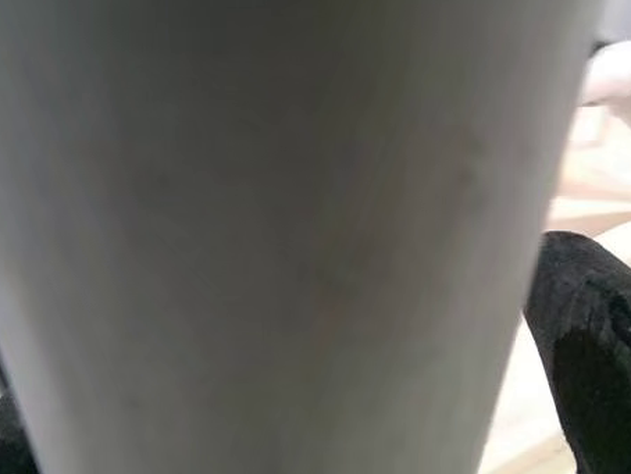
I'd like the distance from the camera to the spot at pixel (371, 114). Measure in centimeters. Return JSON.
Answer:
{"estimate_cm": 5.5}
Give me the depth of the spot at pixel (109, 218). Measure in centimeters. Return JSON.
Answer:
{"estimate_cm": 5.8}
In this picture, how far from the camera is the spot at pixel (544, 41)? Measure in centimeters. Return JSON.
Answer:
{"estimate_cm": 6.2}
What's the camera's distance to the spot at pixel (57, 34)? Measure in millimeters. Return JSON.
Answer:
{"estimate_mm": 53}
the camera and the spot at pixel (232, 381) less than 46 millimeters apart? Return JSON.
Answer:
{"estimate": false}
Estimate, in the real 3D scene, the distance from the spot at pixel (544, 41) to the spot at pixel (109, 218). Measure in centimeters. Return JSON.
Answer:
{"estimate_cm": 5.1}
